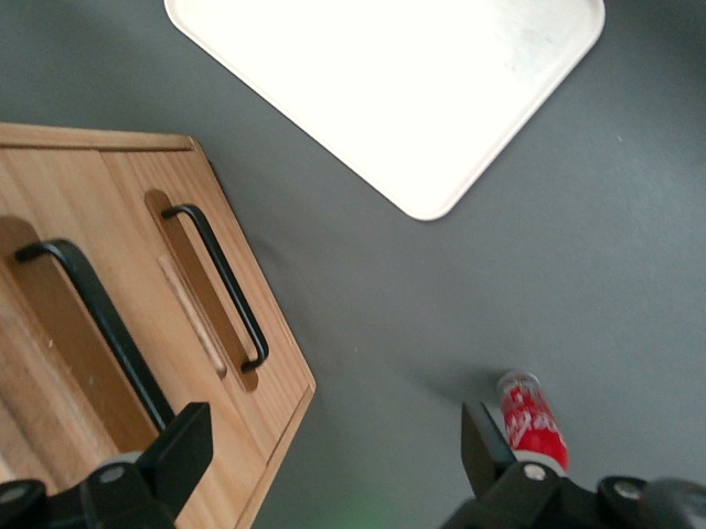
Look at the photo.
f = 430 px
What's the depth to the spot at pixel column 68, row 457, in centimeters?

22.7

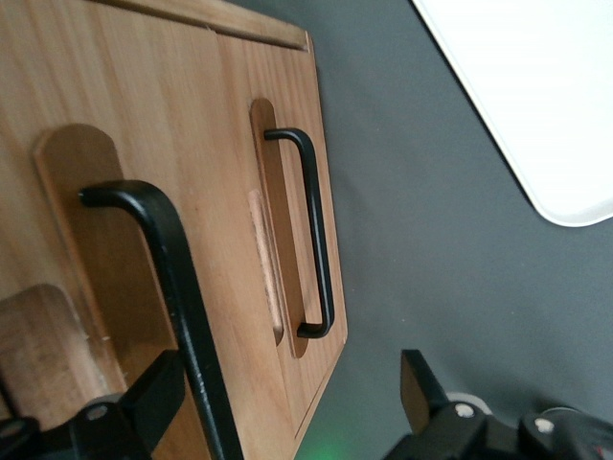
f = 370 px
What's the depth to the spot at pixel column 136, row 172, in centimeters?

15.3

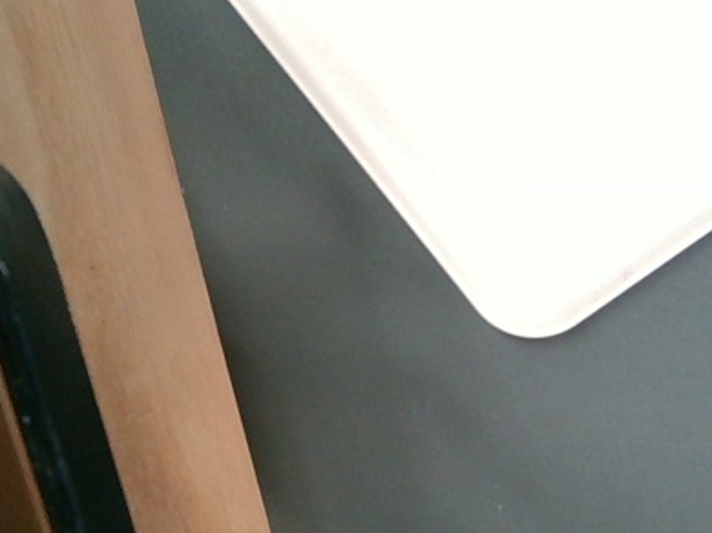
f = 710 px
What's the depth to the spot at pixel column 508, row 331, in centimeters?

36.2

